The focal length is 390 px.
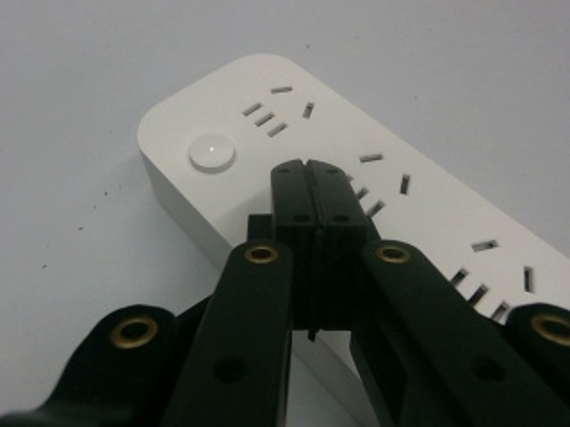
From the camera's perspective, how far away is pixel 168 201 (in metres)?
0.136

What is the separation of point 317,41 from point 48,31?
14.7 centimetres

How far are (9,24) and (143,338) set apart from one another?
0.235 metres

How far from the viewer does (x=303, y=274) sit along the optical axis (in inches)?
3.23

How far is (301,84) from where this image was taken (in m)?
0.143

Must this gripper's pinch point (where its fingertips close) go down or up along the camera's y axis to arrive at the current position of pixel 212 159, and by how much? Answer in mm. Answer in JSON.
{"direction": "up", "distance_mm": 19}

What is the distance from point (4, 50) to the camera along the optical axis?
0.198 m

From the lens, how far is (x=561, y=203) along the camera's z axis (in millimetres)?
157

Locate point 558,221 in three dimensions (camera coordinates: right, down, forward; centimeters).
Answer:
(10.7, 0.3, 15.3)

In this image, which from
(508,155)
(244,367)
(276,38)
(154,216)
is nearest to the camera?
(244,367)

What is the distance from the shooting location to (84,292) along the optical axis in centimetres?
13.2

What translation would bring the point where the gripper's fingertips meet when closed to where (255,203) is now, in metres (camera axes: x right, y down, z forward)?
(-0.017, -0.005, 0.004)

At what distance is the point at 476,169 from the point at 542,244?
0.199 feet

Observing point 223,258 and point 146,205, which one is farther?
point 146,205

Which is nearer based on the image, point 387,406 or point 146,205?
point 387,406

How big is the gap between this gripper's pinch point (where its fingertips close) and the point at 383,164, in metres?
0.032

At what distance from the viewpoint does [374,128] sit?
13.2 centimetres

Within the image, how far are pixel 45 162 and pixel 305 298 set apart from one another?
0.137m

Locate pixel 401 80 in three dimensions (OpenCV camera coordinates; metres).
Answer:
(0.058, -0.066, 0.193)

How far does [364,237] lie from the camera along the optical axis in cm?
8.0

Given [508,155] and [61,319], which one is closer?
[61,319]

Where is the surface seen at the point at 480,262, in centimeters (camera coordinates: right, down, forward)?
(5.4, 1.4, 10.7)

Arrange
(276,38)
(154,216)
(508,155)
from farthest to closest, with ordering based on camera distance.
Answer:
(276,38) > (508,155) > (154,216)

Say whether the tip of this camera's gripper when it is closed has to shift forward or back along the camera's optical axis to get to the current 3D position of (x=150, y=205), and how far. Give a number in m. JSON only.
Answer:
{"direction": "forward", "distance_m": 0.039}

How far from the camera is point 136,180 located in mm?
157

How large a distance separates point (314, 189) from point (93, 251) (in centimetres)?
9.2

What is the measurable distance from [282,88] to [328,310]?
90 mm
